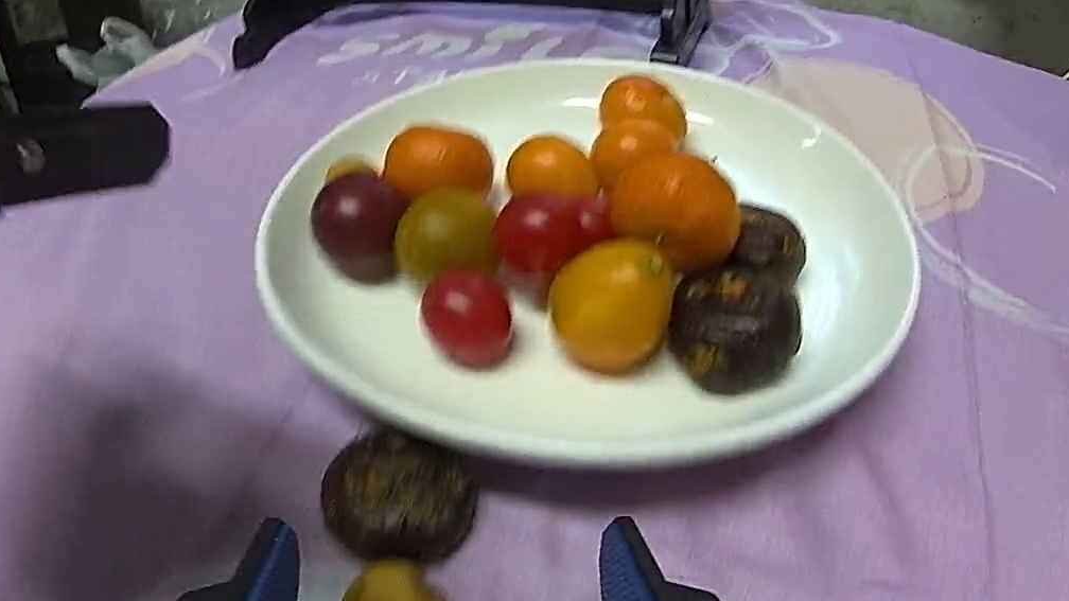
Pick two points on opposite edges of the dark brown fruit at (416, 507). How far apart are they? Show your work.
True span ≈ 4.2 cm
Opposite edges: (325, 475), (470, 527)
Span in pixels = √((470 - 325)² + (527 - 475)²) = 154 px
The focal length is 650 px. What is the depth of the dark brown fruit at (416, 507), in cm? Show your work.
Depth = focal length × true span / span in pixels = 650 × 4.2 / 154 = 17.7 cm
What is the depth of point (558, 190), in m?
0.239
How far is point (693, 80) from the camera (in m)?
0.295
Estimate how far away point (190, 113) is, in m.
0.410
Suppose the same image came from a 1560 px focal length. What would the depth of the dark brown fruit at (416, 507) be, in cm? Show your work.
Depth = focal length × true span / span in pixels = 1560 × 4.2 / 154 = 42.5 cm
